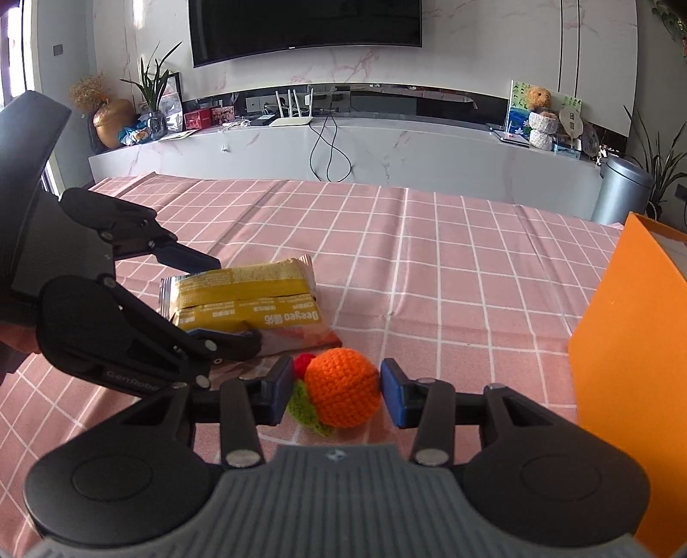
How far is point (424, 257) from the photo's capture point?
11.59 inches

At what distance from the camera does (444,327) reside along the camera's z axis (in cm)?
22.6

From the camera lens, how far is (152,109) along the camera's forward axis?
1460mm

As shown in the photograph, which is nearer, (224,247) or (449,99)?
(224,247)

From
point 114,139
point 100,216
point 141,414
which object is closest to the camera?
point 141,414

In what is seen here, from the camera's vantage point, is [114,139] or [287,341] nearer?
[287,341]

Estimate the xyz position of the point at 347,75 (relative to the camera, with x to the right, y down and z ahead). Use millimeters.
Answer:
(41, -1034, 1322)

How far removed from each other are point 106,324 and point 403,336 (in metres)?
0.182

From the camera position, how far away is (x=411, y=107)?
1.357 metres

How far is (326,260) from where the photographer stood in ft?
0.973

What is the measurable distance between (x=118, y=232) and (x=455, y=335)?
234 mm

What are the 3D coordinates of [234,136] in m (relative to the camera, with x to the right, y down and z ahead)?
(-0.514, -0.740, 1.393)

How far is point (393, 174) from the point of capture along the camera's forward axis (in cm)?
134.4

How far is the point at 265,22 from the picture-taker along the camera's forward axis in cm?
112.1

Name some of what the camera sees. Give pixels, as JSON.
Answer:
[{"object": "orange box", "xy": [635, 369]}]

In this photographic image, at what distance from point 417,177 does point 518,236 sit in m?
1.095

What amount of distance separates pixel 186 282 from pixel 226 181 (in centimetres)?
33.5

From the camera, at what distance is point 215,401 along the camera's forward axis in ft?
0.270
